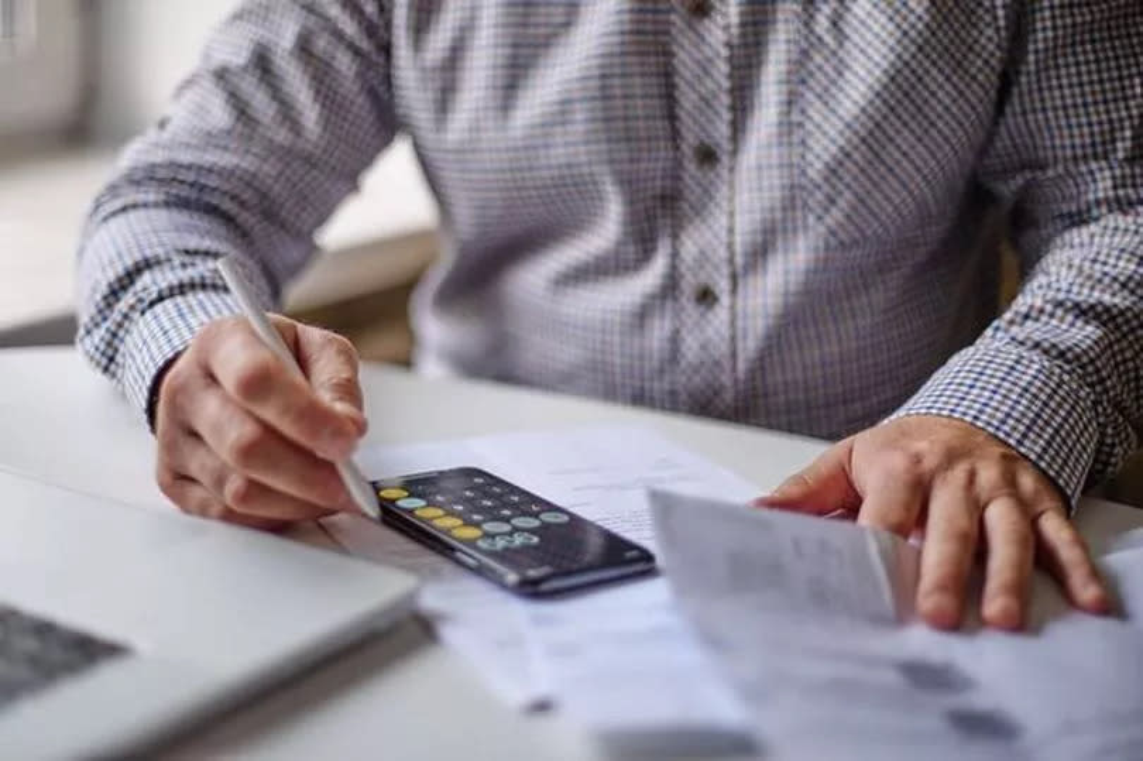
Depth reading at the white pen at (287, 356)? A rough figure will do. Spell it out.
one hundred four centimetres
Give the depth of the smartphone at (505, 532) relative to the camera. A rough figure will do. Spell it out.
one hundred two centimetres
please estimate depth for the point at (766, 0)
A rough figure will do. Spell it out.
one hundred thirty-five centimetres
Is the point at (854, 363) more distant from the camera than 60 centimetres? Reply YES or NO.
YES
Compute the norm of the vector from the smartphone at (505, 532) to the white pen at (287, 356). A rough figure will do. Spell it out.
twelve centimetres
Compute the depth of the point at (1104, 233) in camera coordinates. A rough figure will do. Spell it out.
one hundred twenty-nine centimetres
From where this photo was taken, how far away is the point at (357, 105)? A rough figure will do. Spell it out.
one hundred forty-two centimetres
